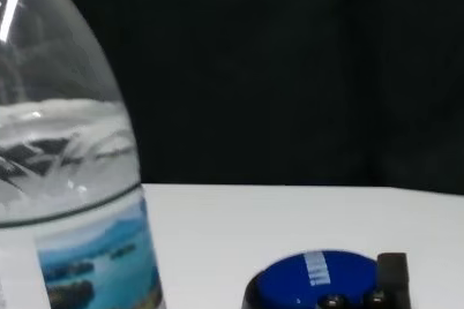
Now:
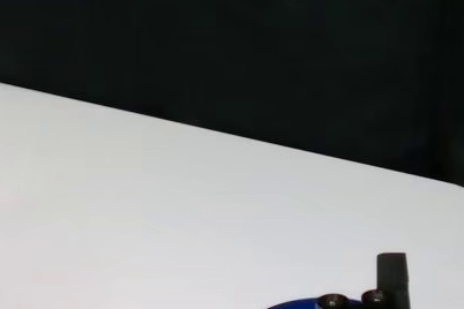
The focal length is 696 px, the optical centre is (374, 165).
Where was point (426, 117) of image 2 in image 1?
[359, 142]
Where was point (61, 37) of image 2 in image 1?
hidden
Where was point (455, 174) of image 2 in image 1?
[389, 180]
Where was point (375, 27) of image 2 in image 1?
[309, 81]
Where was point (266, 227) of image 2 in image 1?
[254, 237]
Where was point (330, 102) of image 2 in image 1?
[285, 144]
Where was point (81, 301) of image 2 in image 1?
hidden
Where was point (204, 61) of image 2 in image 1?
[182, 131]
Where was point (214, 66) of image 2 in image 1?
[190, 133]
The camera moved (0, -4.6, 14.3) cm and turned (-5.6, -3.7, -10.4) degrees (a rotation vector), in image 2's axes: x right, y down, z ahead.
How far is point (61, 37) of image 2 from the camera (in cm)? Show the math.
Same point in image 1: hidden, so can't triangulate
Depth by eye ~ 52.7 cm
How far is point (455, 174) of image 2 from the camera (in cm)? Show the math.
Same point in image 1: (389, 180)
Lens distortion: small
Without the rotation = (389, 180) rotated by (5.6, 3.7, 10.4) degrees = (437, 119)
Disparity in y = 119 - 174 = -55 px
Pixels from centre = 119 - 165 = -46 px
Depth = (focal length * move down - pixels from centre * move ahead) / disparity = (696 * (-4.6) - (-46) * 14.3) / (-55) = (-3201.6 - (-657.8)) / (-55) = -2543.8 / (-55) = 46.3 cm
